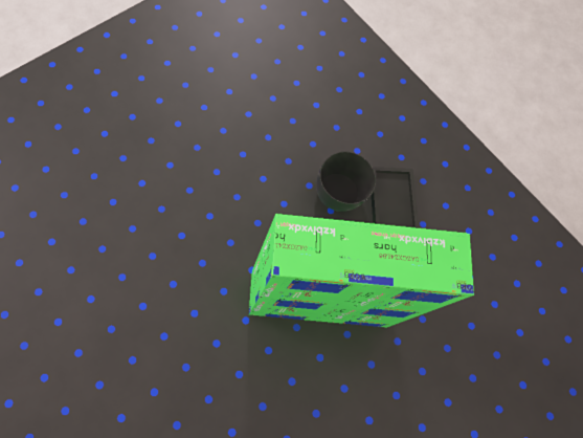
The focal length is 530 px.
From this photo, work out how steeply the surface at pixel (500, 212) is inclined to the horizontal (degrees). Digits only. 0
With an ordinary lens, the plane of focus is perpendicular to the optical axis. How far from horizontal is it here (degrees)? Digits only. 21
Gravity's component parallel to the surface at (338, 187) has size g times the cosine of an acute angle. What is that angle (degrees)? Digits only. 90
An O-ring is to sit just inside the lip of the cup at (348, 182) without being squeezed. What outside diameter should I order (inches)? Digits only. 2.9
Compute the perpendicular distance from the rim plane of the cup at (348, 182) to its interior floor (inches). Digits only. 2.1
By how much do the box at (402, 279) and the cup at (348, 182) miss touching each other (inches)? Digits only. 3.4
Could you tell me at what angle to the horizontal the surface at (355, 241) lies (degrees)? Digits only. 0
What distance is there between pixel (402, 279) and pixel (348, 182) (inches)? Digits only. 11.8
